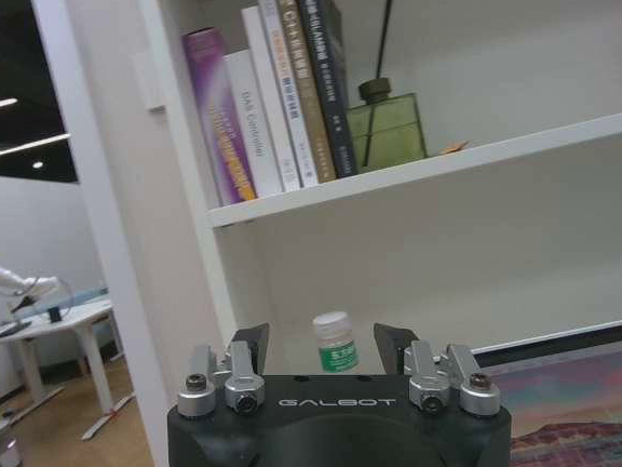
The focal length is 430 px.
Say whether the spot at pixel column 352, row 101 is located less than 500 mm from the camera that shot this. No
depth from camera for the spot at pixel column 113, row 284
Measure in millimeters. Depth: 690 mm.
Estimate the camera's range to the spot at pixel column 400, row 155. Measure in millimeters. Maybe 538 mm.
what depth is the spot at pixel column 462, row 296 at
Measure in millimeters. Depth: 668 mm.
